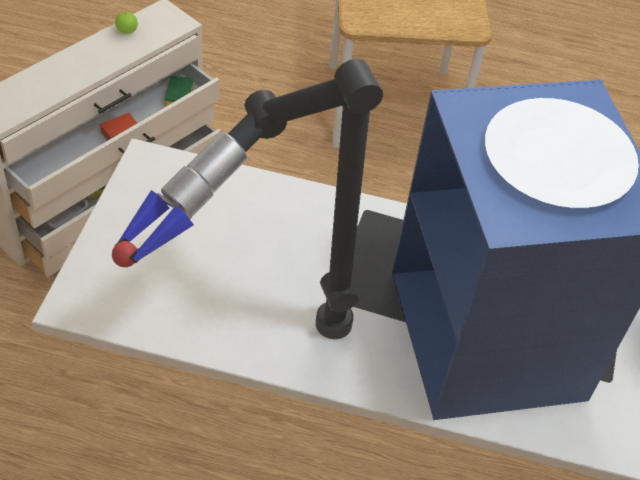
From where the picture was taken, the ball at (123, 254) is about 5 feet away.
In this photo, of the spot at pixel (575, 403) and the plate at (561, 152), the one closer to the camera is the plate at (561, 152).
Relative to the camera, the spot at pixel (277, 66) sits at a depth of 11 feet.
